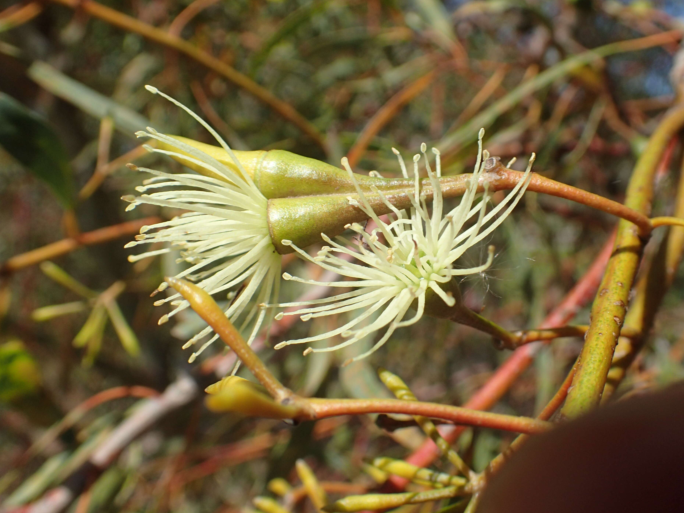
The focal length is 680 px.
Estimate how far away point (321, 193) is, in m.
0.06
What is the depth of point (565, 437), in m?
0.04
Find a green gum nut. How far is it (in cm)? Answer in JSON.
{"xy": [318, 192], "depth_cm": 6.3}
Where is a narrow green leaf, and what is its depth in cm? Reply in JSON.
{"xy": [85, 98], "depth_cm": 11.8}
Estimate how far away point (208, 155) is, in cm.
6.7
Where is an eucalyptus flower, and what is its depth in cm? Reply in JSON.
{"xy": [210, 232], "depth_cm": 7.3}
